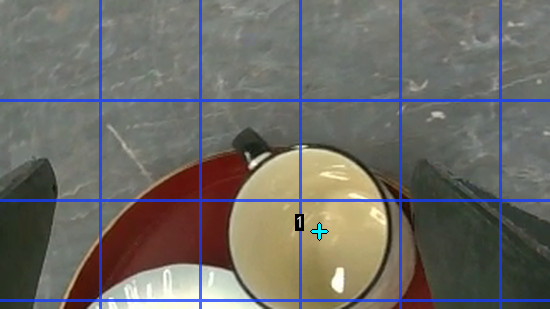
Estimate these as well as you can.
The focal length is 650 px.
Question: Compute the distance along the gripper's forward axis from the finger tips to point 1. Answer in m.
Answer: 0.111 metres

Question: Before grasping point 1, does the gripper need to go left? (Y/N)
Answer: N

